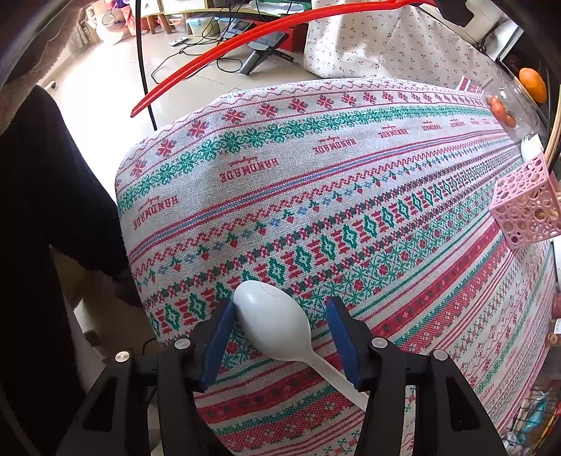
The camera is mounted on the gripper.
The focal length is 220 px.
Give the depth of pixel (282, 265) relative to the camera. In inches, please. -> 5.1 in
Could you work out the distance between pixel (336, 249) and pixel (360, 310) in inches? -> 1.7 in
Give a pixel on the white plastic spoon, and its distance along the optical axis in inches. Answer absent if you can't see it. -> (274, 321), 4.2 in
